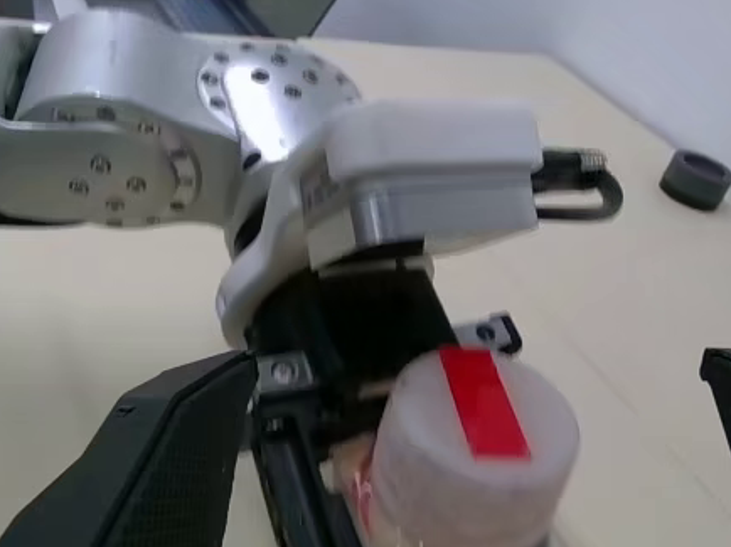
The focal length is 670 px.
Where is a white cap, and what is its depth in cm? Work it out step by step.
Pixel: (474, 441)
Opposite edges: (381, 424), (564, 489)
Span in pixels = sqrt((564 - 381)**2 + (489 - 424)**2) = 194 px
True span ~ 3.7 cm
Distance = focal length * true span / span in pixels = 670 * 3.7 / 194 = 12.8 cm
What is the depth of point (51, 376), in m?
0.310
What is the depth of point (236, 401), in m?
0.095
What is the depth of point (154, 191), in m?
0.217
